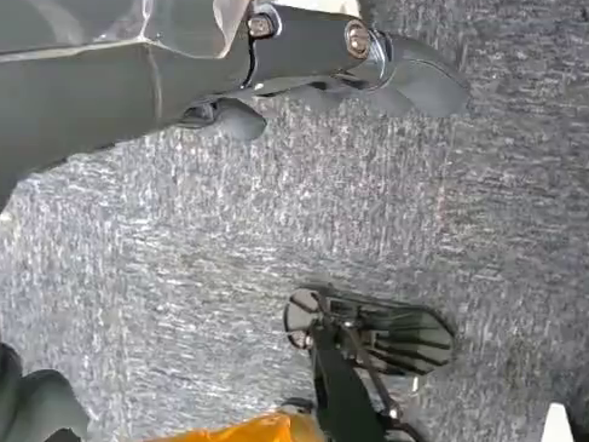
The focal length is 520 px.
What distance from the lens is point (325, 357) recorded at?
578mm

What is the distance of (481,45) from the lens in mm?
586

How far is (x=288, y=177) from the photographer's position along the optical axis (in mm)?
712

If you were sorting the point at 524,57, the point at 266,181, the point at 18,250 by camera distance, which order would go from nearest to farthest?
the point at 524,57 < the point at 266,181 < the point at 18,250

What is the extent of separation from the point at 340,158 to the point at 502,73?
0.721 ft

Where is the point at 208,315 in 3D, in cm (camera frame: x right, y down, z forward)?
(-13.2, 14.7, 81.4)

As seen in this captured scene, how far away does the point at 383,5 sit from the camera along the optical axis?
0.62 meters

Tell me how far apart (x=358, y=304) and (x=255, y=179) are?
0.22m

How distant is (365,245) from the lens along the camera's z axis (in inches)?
27.20

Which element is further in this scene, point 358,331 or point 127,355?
point 127,355

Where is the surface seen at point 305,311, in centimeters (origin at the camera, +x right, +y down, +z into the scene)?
(1.6, 12.9, 73.3)

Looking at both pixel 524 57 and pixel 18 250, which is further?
pixel 18 250

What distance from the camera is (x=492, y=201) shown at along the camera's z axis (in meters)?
0.62

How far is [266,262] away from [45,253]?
417mm

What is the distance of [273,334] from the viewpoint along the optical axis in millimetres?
778

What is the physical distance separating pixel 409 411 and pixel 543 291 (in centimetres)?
25.6

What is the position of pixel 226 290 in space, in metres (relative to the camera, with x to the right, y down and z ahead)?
(-0.101, 0.105, 0.791)

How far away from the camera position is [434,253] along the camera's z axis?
2.156 ft

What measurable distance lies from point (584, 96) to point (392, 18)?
9.33 inches

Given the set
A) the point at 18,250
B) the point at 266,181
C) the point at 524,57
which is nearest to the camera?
the point at 524,57

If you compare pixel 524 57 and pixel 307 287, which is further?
pixel 307 287

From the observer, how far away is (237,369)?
819 mm

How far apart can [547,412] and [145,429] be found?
66.9 centimetres
